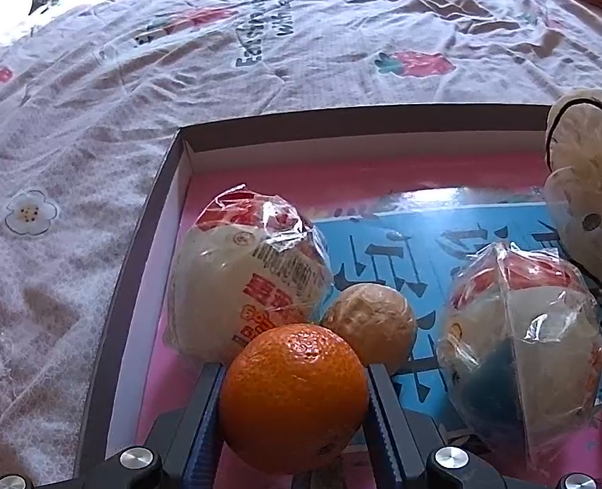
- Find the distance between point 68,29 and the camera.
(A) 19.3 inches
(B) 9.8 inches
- (A) 19.3 inches
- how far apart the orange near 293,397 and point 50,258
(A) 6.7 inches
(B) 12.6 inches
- (A) 6.7 inches
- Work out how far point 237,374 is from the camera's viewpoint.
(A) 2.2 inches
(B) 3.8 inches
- (B) 3.8 inches
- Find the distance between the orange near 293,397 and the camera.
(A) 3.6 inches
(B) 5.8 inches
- (A) 3.6 inches
